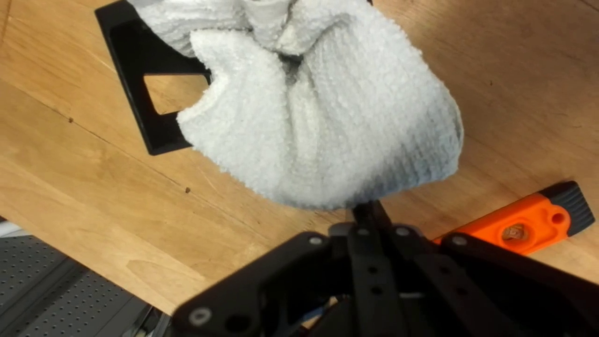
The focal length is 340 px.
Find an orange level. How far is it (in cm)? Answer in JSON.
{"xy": [550, 216], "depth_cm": 28.1}
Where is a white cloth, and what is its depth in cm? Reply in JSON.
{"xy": [375, 124], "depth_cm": 13.7}
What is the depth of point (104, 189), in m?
0.355
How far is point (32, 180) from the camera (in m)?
0.365
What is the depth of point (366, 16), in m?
0.135
